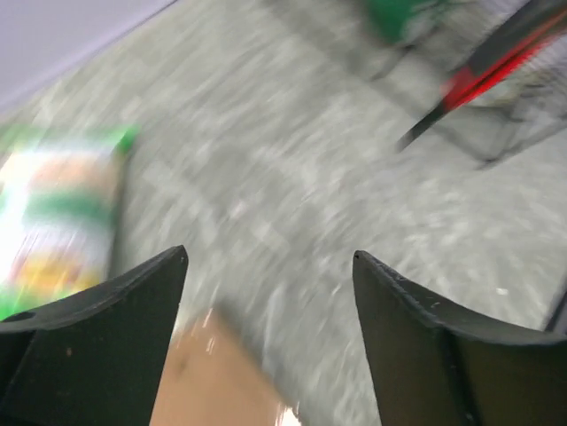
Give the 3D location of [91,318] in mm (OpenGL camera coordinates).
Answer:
(-43, -23, -77)

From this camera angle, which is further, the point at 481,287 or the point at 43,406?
the point at 481,287

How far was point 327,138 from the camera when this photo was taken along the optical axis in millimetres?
500

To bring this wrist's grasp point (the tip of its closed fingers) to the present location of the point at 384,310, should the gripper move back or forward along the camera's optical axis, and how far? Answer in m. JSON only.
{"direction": "back", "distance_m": 0.046}

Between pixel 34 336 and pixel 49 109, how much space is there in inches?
18.93

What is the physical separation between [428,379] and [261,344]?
35.8 cm

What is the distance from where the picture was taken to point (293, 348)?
412 millimetres

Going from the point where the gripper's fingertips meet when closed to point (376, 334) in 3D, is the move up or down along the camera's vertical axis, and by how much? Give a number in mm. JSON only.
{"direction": "down", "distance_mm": 21}

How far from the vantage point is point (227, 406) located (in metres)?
0.326

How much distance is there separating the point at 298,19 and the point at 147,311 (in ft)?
1.851

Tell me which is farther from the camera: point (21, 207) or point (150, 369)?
point (21, 207)

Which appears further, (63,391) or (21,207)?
(21,207)

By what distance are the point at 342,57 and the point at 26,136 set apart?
455 mm

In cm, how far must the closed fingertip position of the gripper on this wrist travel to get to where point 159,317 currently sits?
5.1

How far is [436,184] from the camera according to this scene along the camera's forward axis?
1.682 ft

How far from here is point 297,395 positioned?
398 millimetres

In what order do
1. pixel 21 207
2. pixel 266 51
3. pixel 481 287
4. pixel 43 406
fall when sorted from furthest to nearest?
pixel 266 51, pixel 481 287, pixel 21 207, pixel 43 406

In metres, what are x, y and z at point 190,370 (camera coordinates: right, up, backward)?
(-0.088, -0.148, -0.329)

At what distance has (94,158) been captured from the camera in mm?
369

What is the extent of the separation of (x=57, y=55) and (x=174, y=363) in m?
0.414

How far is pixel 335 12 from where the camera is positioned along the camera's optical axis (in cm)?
57.0

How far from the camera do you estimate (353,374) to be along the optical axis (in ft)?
1.363

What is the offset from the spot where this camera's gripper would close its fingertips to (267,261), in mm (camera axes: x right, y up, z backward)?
(-13, -40, -286)

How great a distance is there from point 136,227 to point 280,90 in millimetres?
277

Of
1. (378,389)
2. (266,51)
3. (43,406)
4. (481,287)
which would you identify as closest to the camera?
(43,406)

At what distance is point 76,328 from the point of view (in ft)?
0.232

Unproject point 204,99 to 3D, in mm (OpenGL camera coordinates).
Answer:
(-109, 160, -481)
